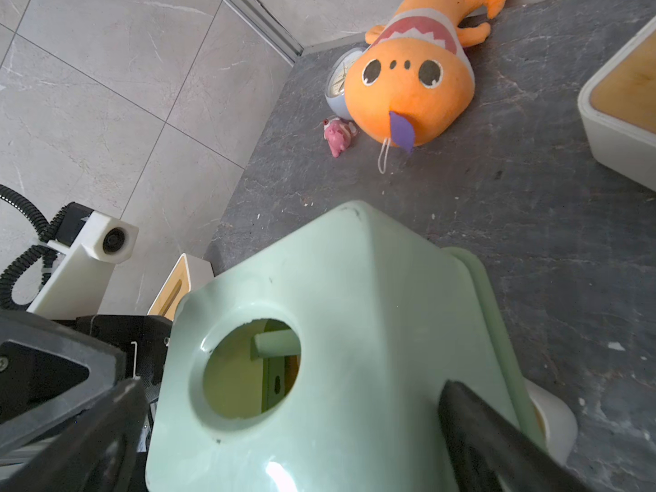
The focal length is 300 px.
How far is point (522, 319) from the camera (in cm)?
22.7
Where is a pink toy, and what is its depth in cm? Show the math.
Position in the image: (341, 129)
Opposite edges: (333, 117), (347, 147)
Size in the image = √((347 − 333)² + (147 − 117)²) = 33 px
Physical size ≈ 4.7 cm
Distance = focal length × physical size / size in the image = 300 × 4.7 / 33 = 42.7 cm
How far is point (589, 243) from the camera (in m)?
0.214
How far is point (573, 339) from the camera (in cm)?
20.4
